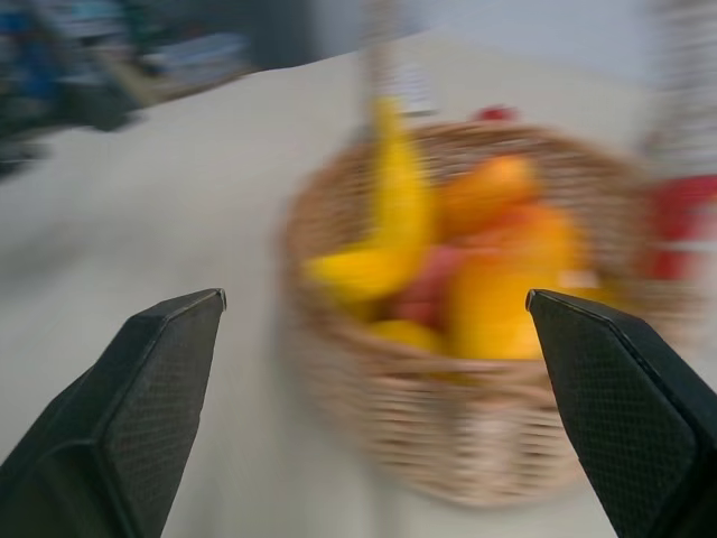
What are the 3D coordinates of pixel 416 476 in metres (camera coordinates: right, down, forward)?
(0.030, 0.098, 0.207)

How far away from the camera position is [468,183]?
264mm

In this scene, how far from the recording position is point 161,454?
0.07m

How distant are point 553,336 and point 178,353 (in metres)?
0.07

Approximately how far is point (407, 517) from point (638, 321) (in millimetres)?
161

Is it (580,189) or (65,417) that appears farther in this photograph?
(580,189)

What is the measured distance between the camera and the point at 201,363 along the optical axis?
3.50 inches

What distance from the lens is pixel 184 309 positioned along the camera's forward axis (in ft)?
0.27

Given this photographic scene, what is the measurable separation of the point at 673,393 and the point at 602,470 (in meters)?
0.02

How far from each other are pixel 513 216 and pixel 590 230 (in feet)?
0.27

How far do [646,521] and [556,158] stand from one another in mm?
273

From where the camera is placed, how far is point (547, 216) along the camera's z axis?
0.24 m

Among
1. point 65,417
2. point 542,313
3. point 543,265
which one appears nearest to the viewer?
point 65,417

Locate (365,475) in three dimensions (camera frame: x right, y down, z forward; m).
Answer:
(0.006, 0.101, 0.213)

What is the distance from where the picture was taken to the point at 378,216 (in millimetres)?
252

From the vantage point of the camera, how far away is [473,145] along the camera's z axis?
30.3 cm

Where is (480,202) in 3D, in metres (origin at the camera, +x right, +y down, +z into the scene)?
(0.074, -0.038, 0.257)

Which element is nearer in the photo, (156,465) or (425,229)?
(156,465)

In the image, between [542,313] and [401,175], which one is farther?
[401,175]

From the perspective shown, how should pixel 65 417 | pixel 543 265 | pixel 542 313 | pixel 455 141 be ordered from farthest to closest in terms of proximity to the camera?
pixel 455 141, pixel 543 265, pixel 542 313, pixel 65 417

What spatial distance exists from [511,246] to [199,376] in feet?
0.58

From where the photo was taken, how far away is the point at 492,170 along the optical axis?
258 millimetres

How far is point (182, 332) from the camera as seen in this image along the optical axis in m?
0.08
